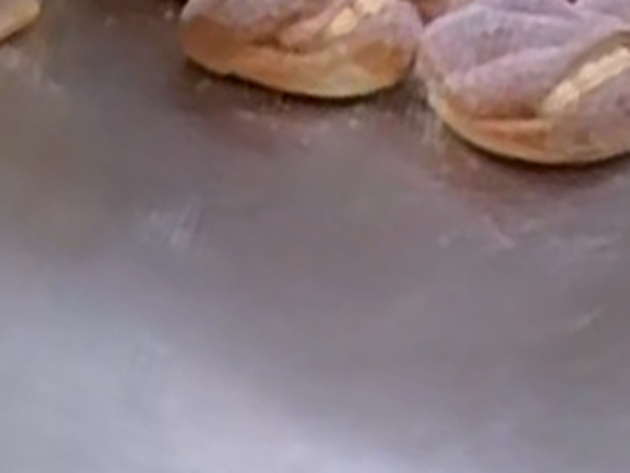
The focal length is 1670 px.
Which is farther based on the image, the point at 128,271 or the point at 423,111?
the point at 423,111

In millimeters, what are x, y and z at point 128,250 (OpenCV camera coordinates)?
(-99, 7, 885)

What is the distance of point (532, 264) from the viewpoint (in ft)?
2.91

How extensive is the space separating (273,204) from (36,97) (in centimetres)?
17.5

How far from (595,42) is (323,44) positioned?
16.0 centimetres

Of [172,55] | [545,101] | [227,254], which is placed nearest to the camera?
[227,254]

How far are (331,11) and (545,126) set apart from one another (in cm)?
14.7

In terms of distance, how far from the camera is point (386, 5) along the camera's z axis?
3.426 feet

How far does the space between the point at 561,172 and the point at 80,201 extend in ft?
0.91

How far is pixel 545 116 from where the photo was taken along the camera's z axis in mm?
971

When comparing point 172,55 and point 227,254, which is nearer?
point 227,254

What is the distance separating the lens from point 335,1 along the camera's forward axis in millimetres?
1012

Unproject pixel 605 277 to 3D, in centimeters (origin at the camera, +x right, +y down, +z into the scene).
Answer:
(15.2, 2.1, 87.9)

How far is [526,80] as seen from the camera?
3.177ft

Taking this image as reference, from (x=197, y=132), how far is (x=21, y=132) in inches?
4.88

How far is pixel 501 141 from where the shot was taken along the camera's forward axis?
97.4 centimetres

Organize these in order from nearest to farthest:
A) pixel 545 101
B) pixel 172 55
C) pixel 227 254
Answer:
pixel 227 254
pixel 545 101
pixel 172 55

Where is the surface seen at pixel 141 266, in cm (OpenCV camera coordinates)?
(-9.2, 1.6, 88.7)

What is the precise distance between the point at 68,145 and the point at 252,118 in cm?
12.7

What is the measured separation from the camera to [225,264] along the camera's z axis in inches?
34.46

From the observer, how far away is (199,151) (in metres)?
1.00

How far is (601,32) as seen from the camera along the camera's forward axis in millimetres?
985
